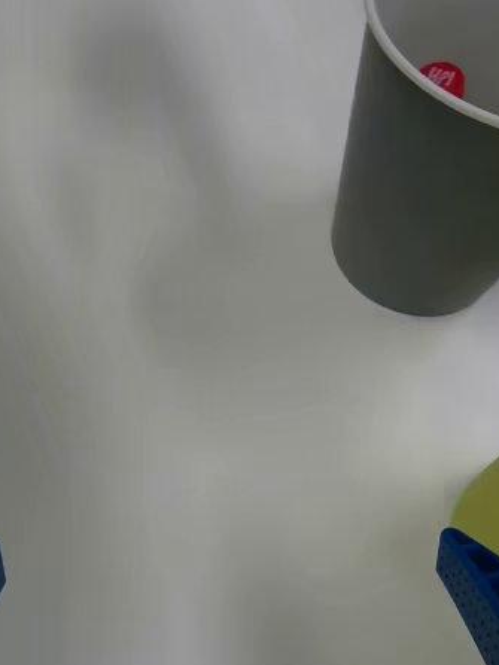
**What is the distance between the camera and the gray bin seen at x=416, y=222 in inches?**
16.5 in

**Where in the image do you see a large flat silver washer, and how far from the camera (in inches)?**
I can't tell, because I don't see any large flat silver washer.

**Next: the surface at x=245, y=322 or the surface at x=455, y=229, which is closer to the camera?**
the surface at x=455, y=229

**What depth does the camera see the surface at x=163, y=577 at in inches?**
16.1 in

